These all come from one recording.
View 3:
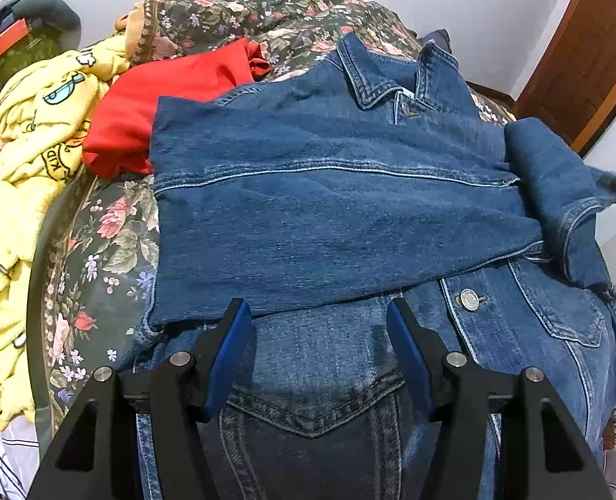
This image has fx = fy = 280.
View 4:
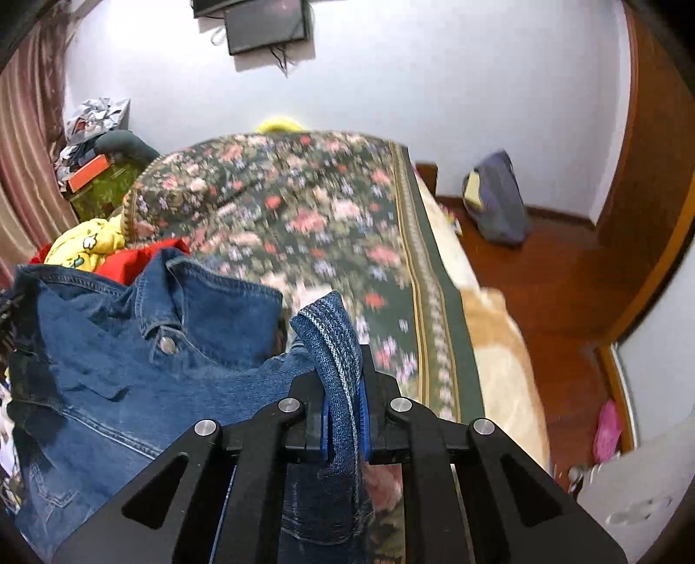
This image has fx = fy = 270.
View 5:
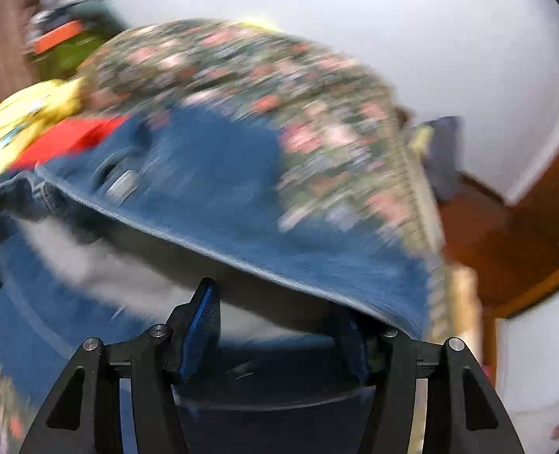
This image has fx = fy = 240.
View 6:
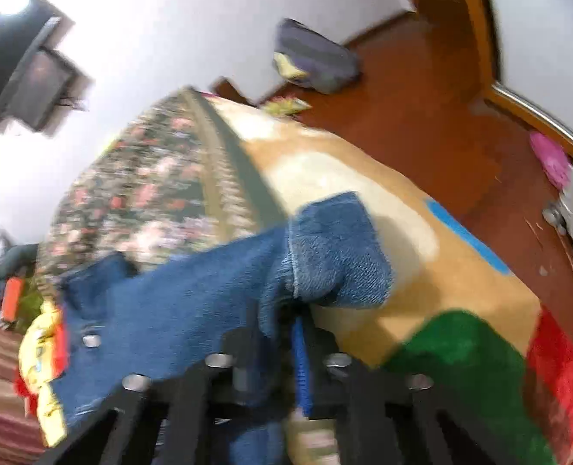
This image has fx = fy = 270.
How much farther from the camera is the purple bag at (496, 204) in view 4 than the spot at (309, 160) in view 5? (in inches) 30.9 inches.
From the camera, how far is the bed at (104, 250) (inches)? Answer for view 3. 8.2 inches.
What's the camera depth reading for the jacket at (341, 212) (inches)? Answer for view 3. 6.9 inches.
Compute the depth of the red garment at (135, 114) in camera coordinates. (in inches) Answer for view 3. 9.3 inches.
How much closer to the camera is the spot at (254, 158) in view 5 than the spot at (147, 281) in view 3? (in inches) 1.7 inches.
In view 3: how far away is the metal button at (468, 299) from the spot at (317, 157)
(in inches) 5.8 inches.
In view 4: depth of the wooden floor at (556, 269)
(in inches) 40.3 inches.
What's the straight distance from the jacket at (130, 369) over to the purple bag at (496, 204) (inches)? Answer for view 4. 55.1 inches.
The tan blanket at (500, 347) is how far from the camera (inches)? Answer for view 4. 9.8 inches.
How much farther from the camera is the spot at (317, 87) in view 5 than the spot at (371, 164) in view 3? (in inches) 6.1 inches.
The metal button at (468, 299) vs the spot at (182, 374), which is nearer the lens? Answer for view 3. The spot at (182, 374).
